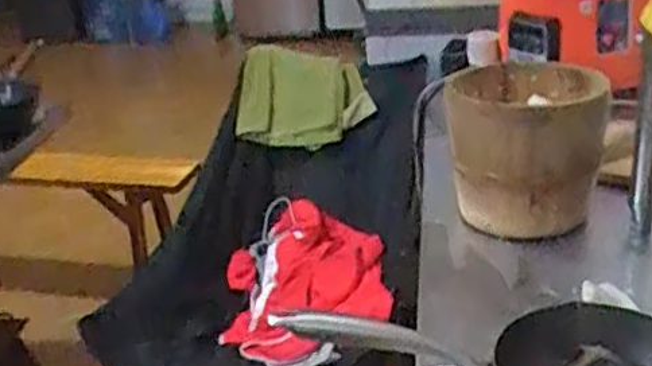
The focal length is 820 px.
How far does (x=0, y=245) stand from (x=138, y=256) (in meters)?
0.43

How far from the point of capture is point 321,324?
662mm

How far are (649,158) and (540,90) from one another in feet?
0.62

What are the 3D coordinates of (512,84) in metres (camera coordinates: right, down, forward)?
(0.277, -0.147, 1.207)

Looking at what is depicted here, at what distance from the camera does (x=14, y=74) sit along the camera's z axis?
5.917ft

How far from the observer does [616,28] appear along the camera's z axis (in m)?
1.45

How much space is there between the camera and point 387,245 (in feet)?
5.41

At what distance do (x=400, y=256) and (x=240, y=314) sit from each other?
1.175 ft

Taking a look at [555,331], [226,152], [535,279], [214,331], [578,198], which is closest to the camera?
[555,331]

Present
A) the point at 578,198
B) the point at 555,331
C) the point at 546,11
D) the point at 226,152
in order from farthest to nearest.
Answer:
1. the point at 226,152
2. the point at 546,11
3. the point at 578,198
4. the point at 555,331

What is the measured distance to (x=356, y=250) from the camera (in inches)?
66.22

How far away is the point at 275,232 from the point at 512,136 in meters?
0.85

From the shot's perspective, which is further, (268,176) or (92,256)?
(92,256)

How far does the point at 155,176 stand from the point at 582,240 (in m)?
1.48

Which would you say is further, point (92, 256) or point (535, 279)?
point (92, 256)

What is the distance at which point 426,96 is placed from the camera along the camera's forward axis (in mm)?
1615

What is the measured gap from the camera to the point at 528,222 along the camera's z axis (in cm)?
108.9

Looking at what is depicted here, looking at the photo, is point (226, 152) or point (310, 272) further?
point (226, 152)

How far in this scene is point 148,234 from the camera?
2.42m

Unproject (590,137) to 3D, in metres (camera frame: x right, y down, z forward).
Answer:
(0.339, -0.058, 1.038)

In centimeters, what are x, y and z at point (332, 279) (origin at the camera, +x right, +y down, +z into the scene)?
(1.3, 19.7, 168.0)

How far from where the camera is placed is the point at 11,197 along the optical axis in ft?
7.77

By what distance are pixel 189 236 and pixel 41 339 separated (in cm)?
45.0
